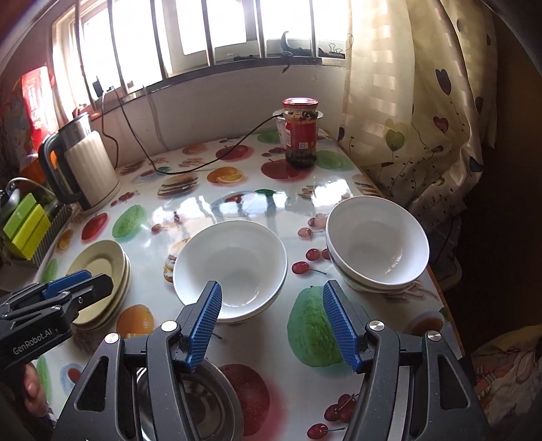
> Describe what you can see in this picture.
Black robot grippers reach over a table with a fruit-patterned cloth that holds white bowls, a metal bowl, a kettle and a jar, with a window and a heart-patterned curtain behind.
> In this photo, does the red-lidded jar at x=301, y=132 lie less than 30 inches from the point the shot was taken from? (Y/N)
Y.
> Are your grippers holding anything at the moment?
No, the grippers do not appear to be holding anything.
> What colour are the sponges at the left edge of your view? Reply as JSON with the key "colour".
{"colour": "yellow-green"}
> i need the depth for the white bowl at x=230, y=265
Give it in inches. Tell me briefly.
Estimated at 8.8 inches.
> How far are the spot at x=436, y=277 and the white bowl at x=230, y=265 from each other (inches)? Answer in a sentence.
I get 26.6 inches.
> Can you tell how far the spot at x=162, y=111 is from the camera (inches)? Tell me briefly.
18.5 inches.
